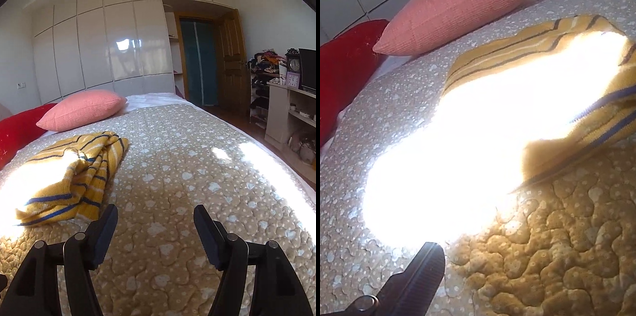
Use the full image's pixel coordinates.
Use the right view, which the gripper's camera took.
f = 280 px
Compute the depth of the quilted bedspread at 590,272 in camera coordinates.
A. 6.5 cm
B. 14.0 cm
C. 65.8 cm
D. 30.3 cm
B
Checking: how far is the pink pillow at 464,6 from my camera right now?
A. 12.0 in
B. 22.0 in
B
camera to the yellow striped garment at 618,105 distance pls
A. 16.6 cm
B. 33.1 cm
A
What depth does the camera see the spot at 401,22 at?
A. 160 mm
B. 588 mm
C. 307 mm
B
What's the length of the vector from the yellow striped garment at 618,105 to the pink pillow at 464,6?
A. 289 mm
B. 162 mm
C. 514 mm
C
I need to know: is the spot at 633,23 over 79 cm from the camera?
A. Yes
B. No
B
